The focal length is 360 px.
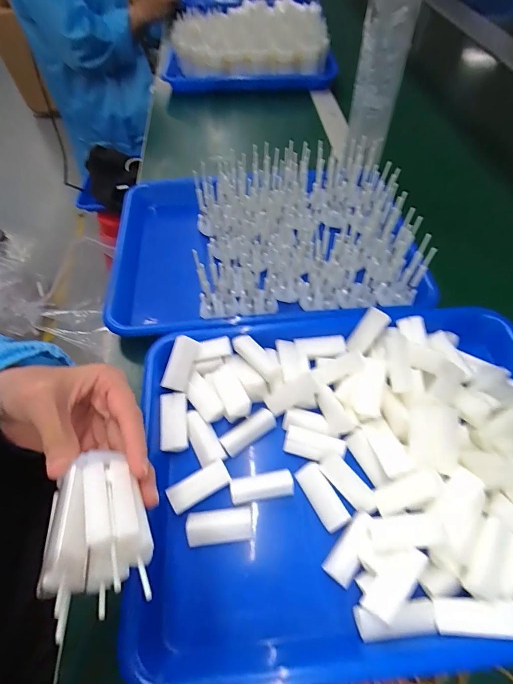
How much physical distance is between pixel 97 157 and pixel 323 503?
1.039 metres

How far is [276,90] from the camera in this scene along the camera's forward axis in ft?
2.205

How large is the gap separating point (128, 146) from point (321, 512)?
1131mm

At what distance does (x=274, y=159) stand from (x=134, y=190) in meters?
0.180

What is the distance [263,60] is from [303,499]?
2.479 ft

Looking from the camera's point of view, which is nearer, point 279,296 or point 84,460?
point 84,460

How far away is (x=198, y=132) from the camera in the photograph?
63.8 centimetres

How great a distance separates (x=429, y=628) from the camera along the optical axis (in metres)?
0.214

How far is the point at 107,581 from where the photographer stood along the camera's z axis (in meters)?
0.176

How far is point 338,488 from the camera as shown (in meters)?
0.268

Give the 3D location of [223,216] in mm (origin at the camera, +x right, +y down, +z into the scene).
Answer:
(-38, -148, 432)

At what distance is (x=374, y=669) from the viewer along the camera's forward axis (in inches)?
7.85

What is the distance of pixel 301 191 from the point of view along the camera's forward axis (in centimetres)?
45.3

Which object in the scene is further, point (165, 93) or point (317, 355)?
point (165, 93)

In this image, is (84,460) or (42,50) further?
(42,50)

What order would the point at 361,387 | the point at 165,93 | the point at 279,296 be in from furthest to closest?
the point at 165,93 → the point at 279,296 → the point at 361,387

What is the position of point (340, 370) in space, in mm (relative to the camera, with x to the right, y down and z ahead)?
(71, 24, 308)

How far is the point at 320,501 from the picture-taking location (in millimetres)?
264

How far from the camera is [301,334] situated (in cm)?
33.3

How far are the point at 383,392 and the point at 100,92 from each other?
45.65 inches

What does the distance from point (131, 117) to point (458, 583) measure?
1.187m

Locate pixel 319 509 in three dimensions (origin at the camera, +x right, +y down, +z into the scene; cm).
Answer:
(4.6, 12.1, 26.1)

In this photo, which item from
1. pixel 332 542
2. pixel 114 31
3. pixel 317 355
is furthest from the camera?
pixel 114 31
